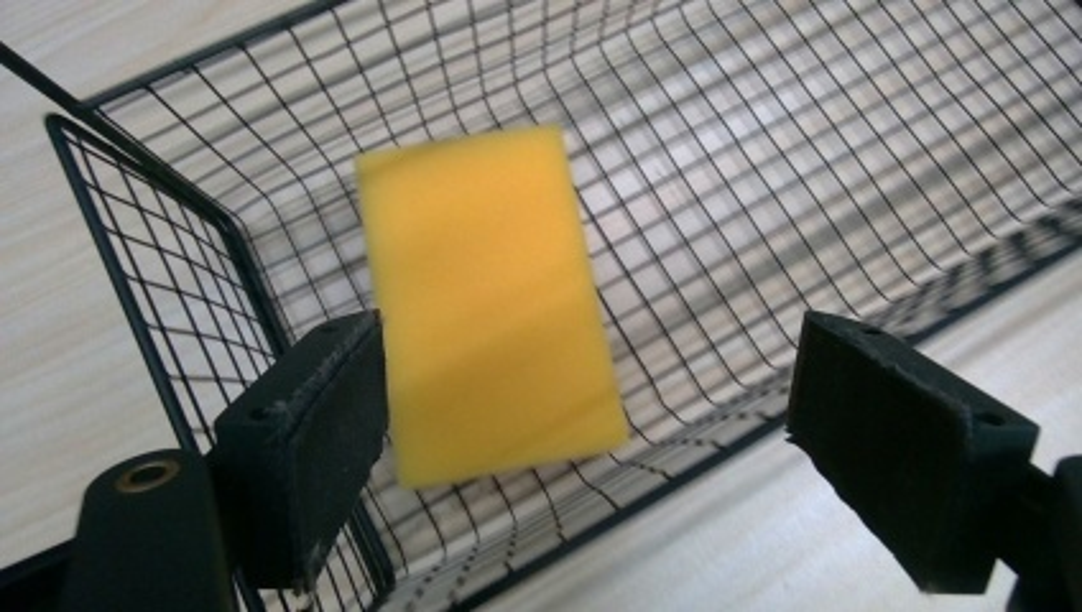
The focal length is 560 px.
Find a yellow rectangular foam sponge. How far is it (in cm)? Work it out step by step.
Location: (501, 376)
Edges: (450, 142), (515, 467)
Size in the image = sqrt((515 - 450)**2 + (467 - 142)**2) = 331 px
Physical size ~ 10.4 cm
Depth = focal length * physical size / size in the image = 560 * 10.4 / 331 = 17.6 cm
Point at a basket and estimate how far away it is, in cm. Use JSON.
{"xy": [825, 146], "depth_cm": 22.0}
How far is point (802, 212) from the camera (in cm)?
21.4
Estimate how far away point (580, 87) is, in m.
0.223
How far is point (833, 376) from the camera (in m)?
0.086
